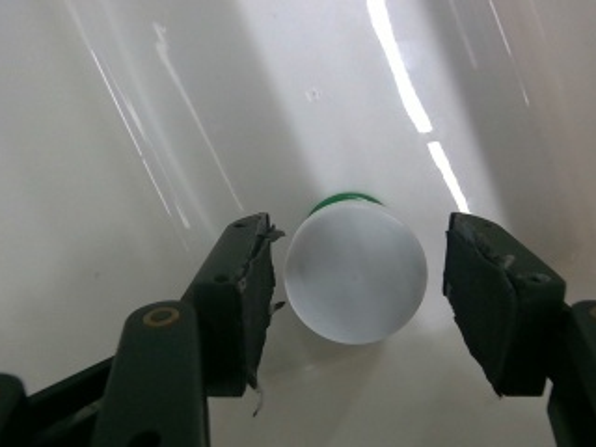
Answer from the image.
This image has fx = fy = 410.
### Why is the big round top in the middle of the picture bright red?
The round top is actually white, not red.

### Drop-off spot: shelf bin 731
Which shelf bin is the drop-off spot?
The drop-off spot is shelf bin 731.

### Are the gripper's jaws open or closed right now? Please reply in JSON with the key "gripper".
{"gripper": "open"}

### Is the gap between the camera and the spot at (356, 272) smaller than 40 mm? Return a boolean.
false

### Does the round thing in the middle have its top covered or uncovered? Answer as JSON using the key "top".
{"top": "covered"}

